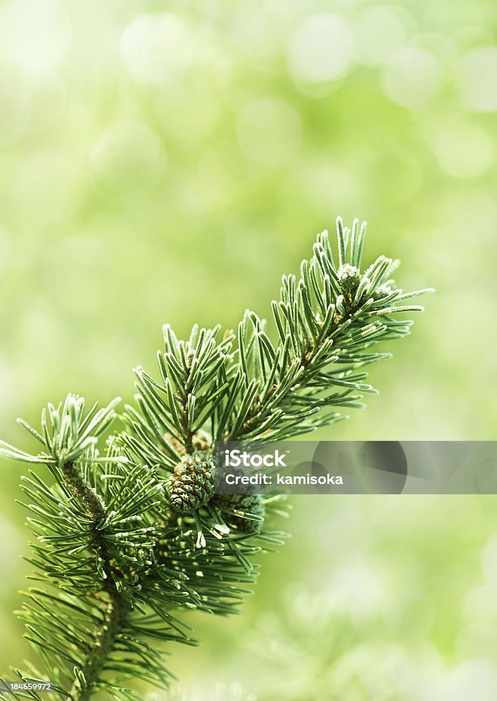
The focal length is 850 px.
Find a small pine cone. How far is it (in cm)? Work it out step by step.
Pixel: (192, 482)
Opposite edges: (178, 513), (205, 453)
Span in pixels = √((205 - 178)² + (513 - 453)²) = 66 px
Real span ≈ 3.3 cm
Depth = focal length · real span / span in pixels = 850 · 3.3 / 66 = 42.5 cm
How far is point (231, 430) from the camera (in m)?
0.45
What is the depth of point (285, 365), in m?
0.44
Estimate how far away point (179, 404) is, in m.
0.44
